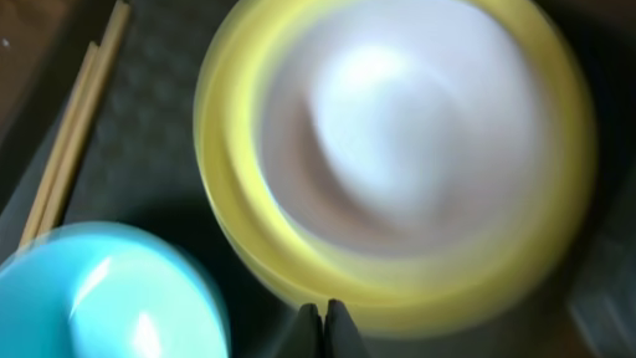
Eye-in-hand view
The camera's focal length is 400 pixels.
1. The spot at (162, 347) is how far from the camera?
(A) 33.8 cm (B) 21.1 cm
B
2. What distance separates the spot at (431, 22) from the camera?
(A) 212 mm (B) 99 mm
A
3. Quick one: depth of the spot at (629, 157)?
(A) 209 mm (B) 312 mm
A
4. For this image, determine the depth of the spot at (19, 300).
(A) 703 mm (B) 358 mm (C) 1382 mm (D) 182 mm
D
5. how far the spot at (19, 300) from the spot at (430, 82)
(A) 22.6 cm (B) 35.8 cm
A
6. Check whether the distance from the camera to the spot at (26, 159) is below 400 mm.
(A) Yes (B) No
A
